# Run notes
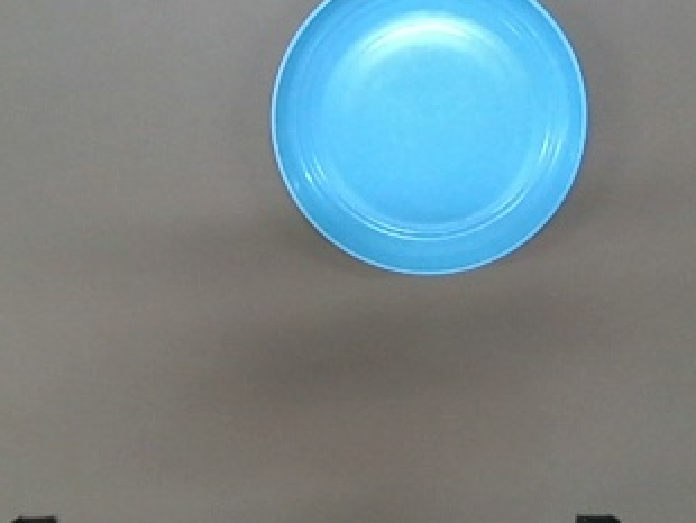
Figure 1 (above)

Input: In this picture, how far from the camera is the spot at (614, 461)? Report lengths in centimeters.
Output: Approximately 62 centimeters.
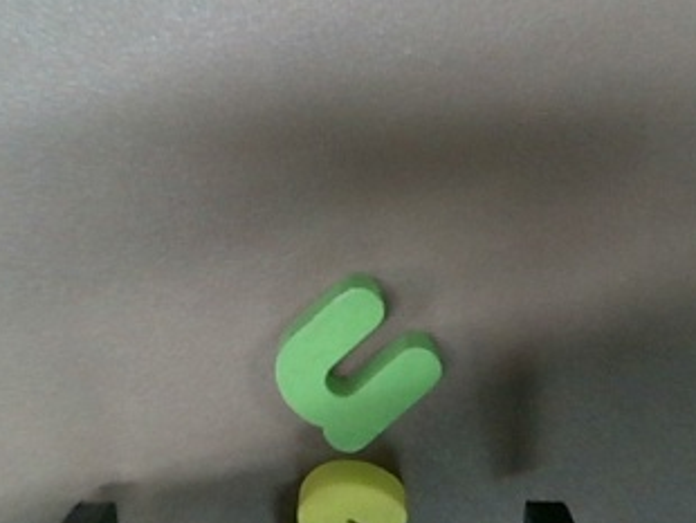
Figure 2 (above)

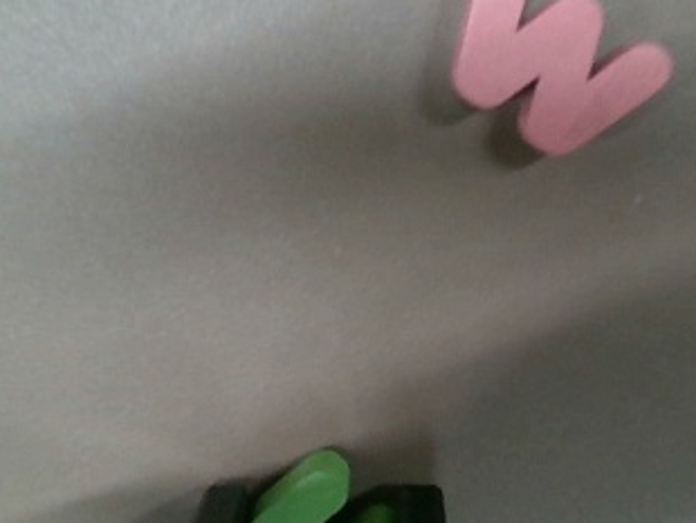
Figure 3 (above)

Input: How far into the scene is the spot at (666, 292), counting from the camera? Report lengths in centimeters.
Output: Approximately 15 centimeters.
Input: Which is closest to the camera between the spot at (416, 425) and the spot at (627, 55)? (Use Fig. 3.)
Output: The spot at (627, 55).
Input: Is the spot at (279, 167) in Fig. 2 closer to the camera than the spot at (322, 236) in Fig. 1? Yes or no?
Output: Yes.
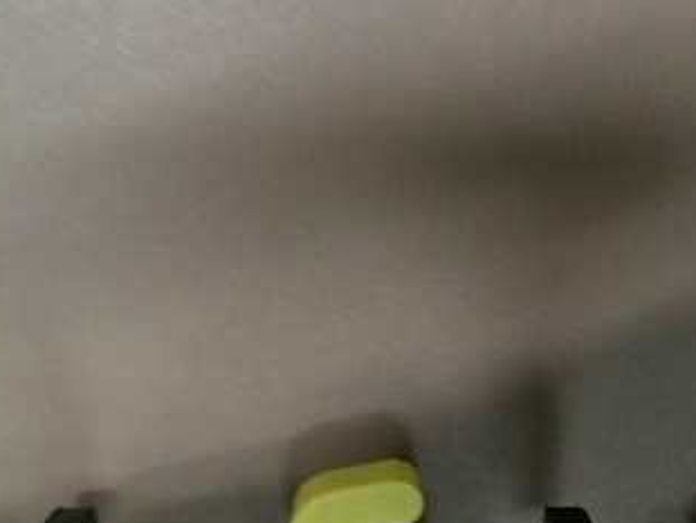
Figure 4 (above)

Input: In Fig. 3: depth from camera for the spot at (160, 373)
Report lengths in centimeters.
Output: Approximately 15 centimeters.
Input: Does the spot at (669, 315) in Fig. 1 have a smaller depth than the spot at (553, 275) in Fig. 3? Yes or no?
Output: No.
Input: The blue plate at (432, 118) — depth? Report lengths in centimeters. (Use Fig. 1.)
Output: Approximately 56 centimeters.
